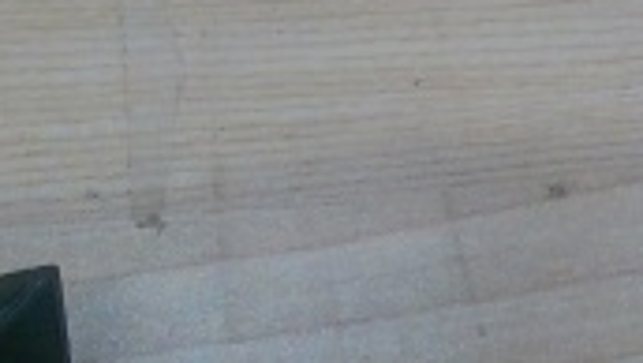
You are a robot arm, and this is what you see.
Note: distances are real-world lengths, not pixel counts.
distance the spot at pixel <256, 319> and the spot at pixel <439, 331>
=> 2.4 centimeters.
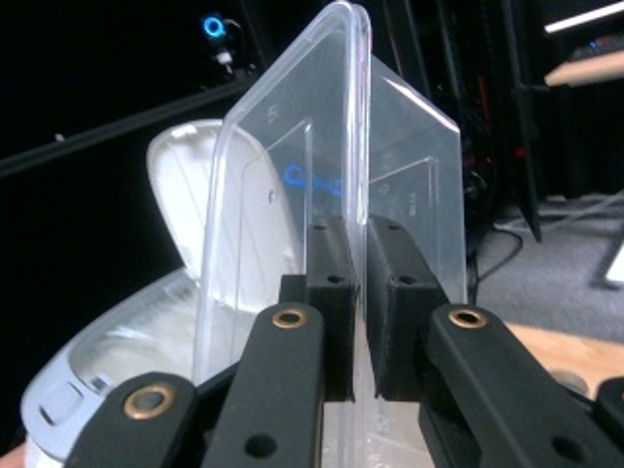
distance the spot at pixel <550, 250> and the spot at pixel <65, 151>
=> 183.6 centimeters.
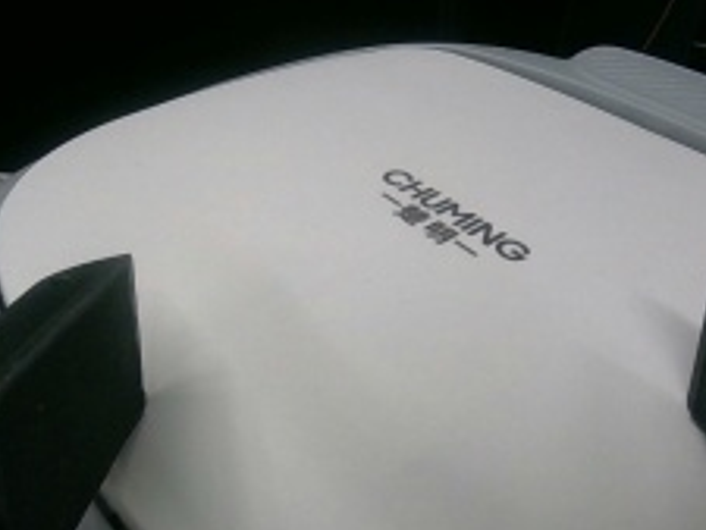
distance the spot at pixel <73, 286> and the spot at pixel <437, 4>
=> 155.5 centimeters.
